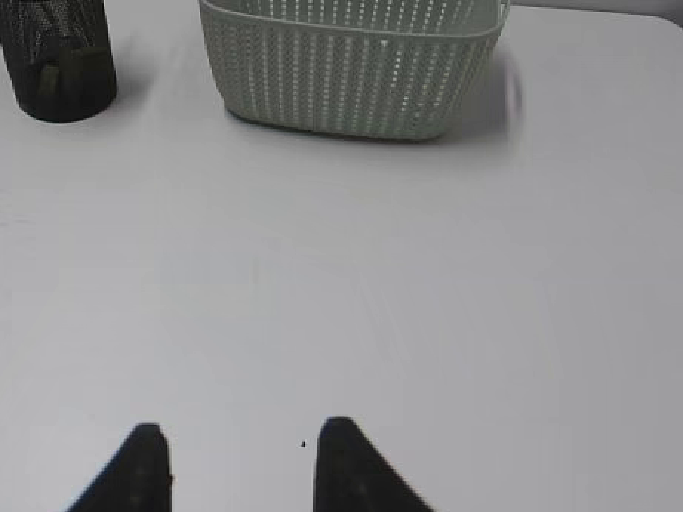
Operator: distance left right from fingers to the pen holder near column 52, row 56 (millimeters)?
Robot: Close to 122 millimeters left.
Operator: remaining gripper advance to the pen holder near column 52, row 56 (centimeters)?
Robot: About 43.0 centimeters, forward only.
